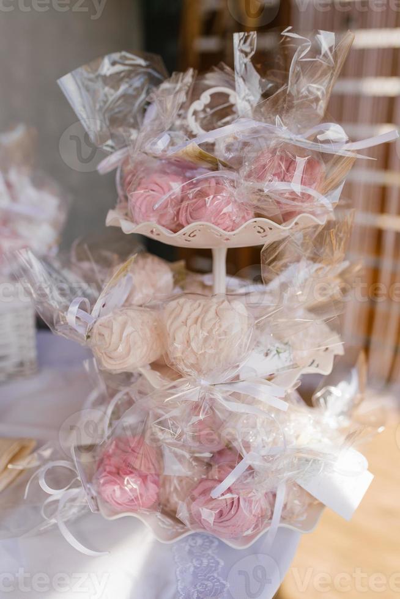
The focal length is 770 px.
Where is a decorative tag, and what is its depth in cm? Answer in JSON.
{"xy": [340, 483], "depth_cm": 70.3}
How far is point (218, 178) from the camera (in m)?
0.674
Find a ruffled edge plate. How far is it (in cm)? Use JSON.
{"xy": [181, 530], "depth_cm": 68.9}
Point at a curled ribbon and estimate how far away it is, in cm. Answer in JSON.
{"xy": [62, 502], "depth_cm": 71.0}
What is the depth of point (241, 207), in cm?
66.9
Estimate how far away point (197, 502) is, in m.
0.672
